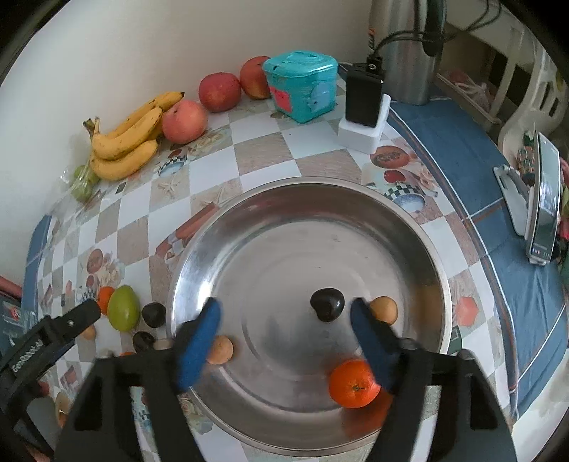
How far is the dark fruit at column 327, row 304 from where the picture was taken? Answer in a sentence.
I'd estimate 15.9 centimeters.
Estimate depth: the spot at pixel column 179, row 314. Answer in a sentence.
It's 16.8 centimeters away.
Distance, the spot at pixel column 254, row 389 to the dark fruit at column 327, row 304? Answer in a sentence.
My estimate is 10.0 centimeters.
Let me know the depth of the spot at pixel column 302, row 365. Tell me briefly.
16.3 centimeters, roughly.
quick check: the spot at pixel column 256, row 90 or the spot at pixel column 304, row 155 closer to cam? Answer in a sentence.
The nearer one is the spot at pixel column 304, row 155.
